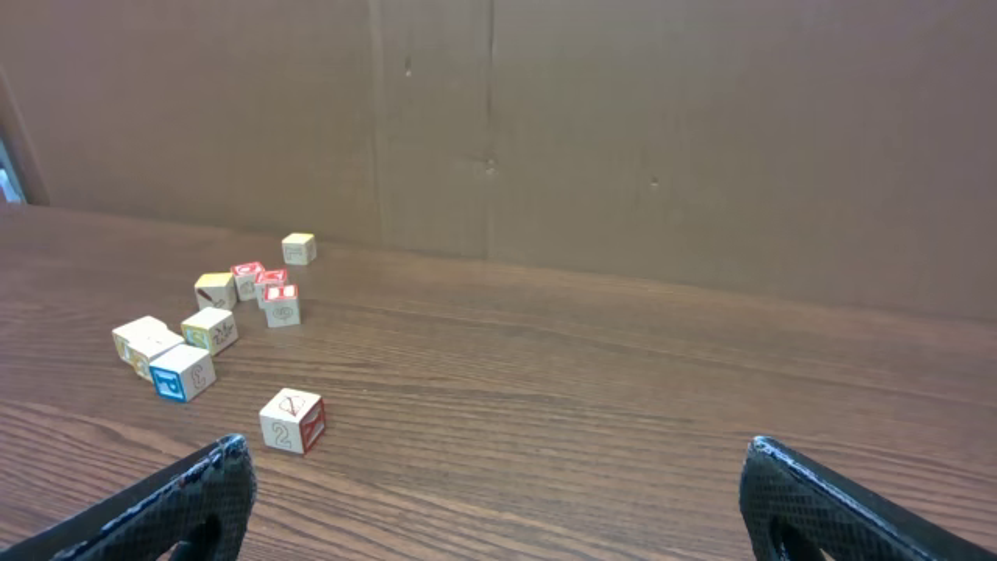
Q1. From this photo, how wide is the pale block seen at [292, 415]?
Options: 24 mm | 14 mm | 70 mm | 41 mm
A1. 41 mm

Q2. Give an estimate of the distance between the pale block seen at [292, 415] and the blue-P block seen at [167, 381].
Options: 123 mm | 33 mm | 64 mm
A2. 123 mm

